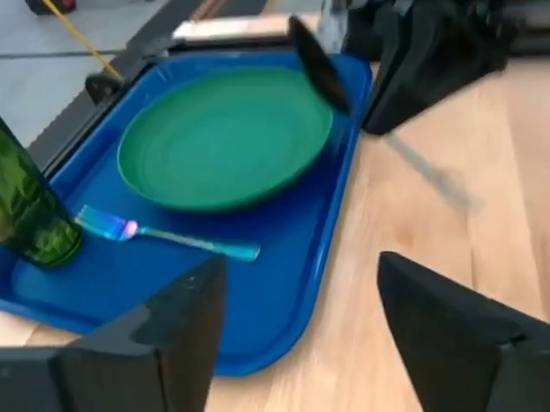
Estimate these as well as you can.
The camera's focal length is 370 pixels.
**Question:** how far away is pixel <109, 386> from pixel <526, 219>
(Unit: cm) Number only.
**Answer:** 37.8

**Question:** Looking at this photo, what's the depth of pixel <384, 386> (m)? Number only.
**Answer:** 0.262

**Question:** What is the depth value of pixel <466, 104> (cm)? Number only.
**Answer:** 44.9

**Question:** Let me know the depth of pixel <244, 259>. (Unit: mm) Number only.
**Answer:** 357

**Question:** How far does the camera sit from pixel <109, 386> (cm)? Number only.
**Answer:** 4.5

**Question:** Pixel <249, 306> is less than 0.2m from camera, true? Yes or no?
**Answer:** No.

